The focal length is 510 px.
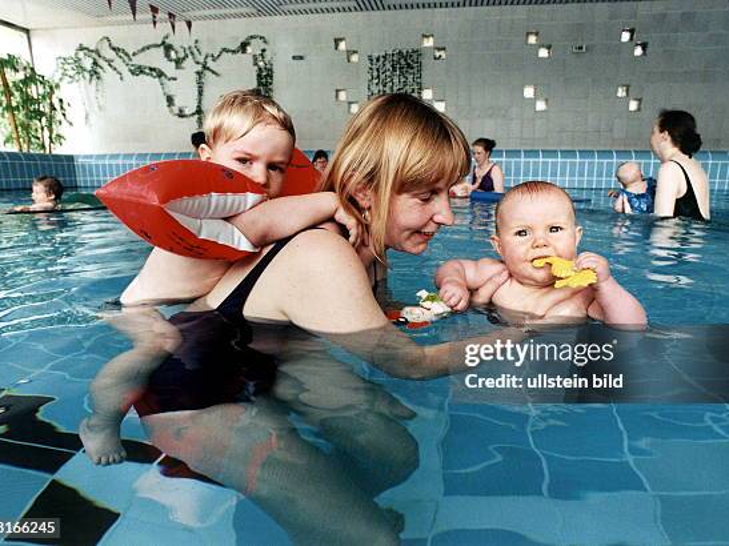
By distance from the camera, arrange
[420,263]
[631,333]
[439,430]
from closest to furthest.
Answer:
[439,430] < [631,333] < [420,263]

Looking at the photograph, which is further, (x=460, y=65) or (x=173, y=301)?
(x=460, y=65)

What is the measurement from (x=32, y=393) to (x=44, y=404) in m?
0.11

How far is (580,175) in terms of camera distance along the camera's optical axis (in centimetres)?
937

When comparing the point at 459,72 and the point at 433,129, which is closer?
the point at 433,129

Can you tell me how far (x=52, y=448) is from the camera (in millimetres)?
1215

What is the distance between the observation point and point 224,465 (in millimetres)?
1069

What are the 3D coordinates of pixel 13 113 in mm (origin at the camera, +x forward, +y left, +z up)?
(10742, 7195, 3272)

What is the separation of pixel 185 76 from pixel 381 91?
4.66 metres

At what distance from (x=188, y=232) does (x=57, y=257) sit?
2.77 metres

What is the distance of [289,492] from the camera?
0.98 m

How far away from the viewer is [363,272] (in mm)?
1276

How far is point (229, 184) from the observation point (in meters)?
1.50

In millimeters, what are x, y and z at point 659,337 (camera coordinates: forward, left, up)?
(1868, -1083, -237)

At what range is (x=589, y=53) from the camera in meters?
10.7

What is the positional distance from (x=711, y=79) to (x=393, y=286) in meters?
11.1

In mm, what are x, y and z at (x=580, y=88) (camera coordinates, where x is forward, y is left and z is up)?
(10837, -4590, 3922)

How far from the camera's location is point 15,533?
954mm

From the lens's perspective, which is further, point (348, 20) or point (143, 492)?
point (348, 20)

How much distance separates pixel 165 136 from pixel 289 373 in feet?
41.2

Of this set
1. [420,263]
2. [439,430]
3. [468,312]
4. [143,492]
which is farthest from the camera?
[420,263]

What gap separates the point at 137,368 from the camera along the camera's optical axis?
57.8 inches

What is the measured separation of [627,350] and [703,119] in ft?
37.2
